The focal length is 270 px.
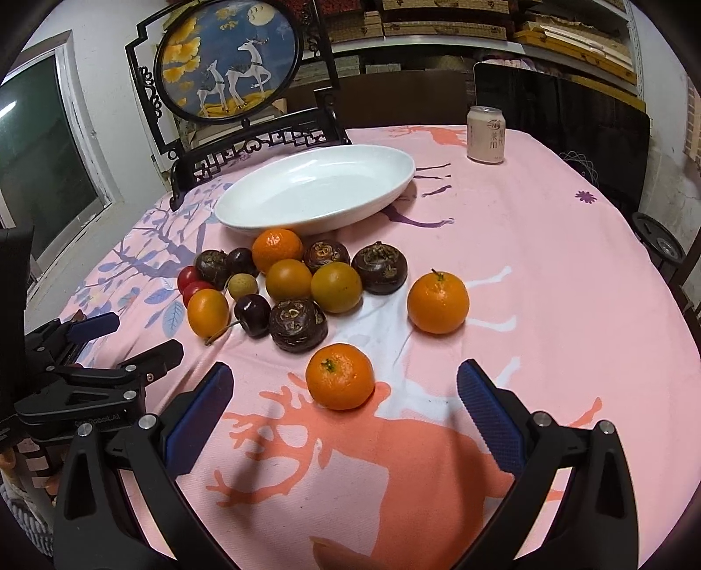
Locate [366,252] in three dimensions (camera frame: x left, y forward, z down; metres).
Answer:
(-0.015, 0.209, -0.026)

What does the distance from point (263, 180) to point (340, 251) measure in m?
0.242

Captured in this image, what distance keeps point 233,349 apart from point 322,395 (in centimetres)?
9.2

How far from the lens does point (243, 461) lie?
0.126 metres

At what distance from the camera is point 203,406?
0.254 feet

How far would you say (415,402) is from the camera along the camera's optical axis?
14.0 cm

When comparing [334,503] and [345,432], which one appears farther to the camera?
[345,432]

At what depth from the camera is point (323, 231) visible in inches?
9.53

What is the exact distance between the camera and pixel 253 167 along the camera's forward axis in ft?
1.658

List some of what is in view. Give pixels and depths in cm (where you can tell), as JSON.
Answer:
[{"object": "white oval plate", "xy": [245, 219]}, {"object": "pink drink can", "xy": [486, 134], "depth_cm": 32.3}]

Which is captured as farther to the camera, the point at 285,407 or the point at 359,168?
the point at 359,168

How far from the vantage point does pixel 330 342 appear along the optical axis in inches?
7.14

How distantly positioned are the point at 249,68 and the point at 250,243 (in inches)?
15.61

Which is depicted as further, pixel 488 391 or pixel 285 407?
pixel 285 407

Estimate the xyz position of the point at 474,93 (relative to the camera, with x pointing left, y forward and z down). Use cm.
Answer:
(-53.2, 81.7, -80.4)

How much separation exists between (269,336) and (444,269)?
0.148m

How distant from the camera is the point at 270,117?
1.073 meters

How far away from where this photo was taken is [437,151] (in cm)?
40.9
